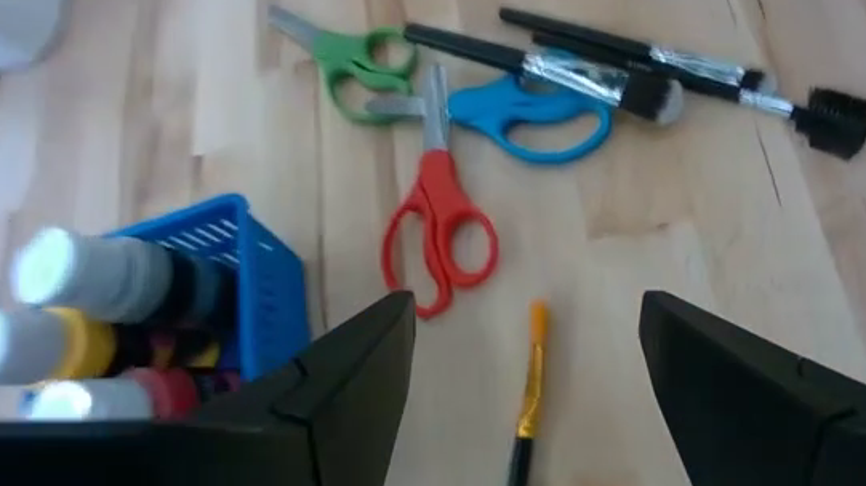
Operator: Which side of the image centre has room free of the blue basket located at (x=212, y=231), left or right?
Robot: right
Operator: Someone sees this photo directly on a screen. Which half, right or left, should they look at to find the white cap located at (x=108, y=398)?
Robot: left
